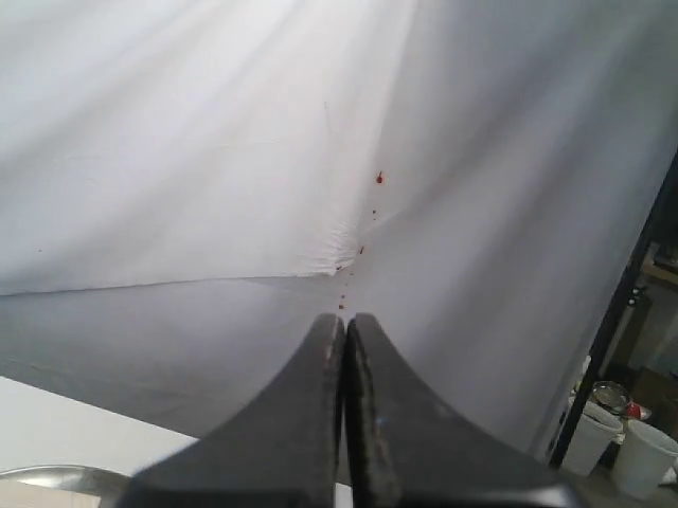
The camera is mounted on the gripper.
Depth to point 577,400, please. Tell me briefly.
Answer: I'd estimate 99.0 cm.
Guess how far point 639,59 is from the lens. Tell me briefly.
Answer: Estimated at 88.3 cm.
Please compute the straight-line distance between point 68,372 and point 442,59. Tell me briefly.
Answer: That's roughly 86.1 cm.
